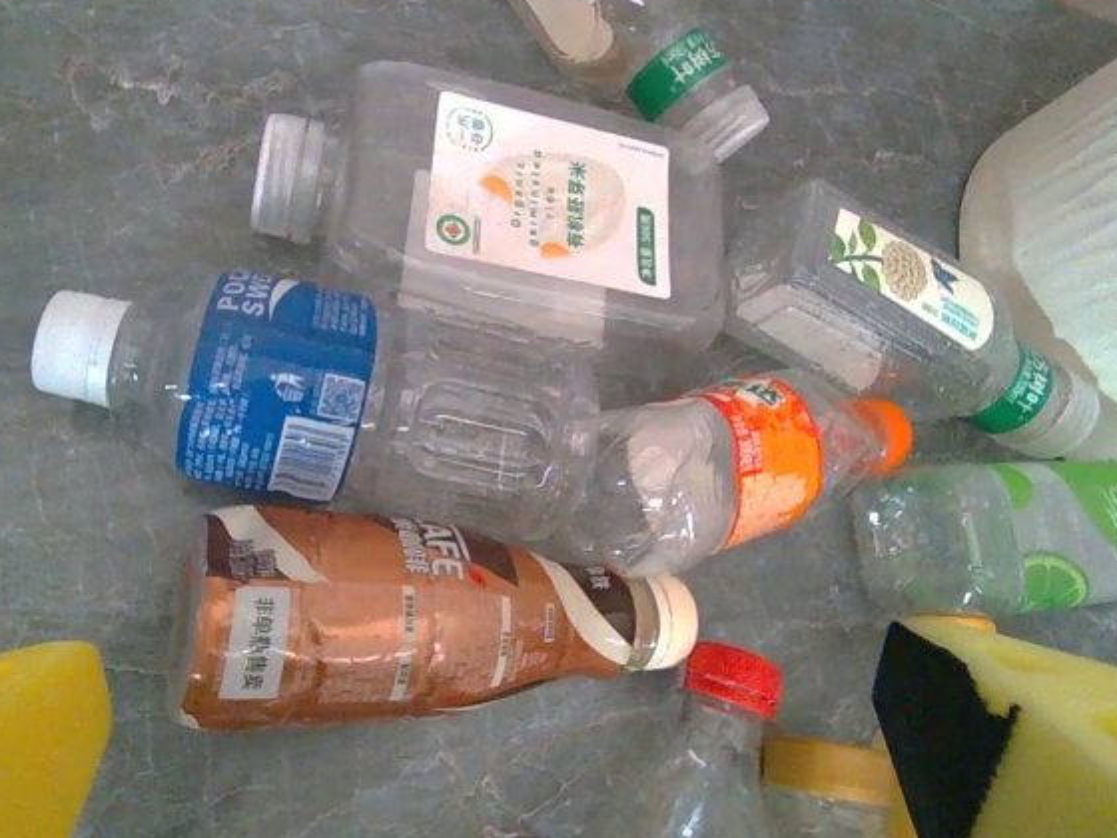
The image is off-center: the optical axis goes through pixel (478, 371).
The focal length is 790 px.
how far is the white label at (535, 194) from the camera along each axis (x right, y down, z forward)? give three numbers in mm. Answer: (19, -59, 264)
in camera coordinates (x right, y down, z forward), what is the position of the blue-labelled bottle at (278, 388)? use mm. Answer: (-53, 5, 208)
